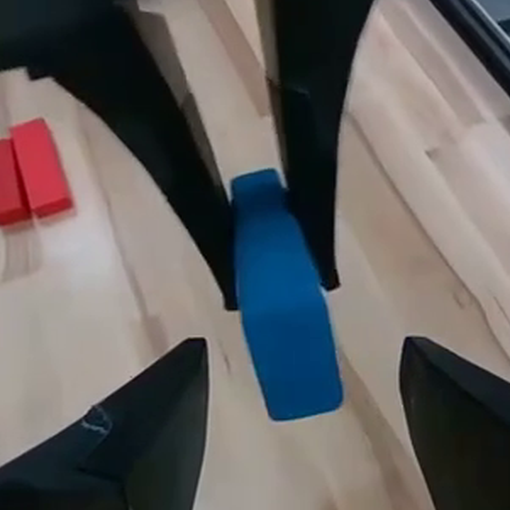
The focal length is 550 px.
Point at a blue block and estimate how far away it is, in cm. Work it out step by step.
Pixel: (280, 295)
Edge pixels: (239, 302), (319, 286)
Size in the image = sqrt((319 - 239)**2 + (302 - 286)**2) = 82 px
Real size ~ 1.5 cm
Depth = focal length * real size / size in the image = 550 * 1.5 / 82 = 10.1 cm
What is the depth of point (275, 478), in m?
0.33
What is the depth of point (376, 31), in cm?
51.6
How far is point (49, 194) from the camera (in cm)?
41.8
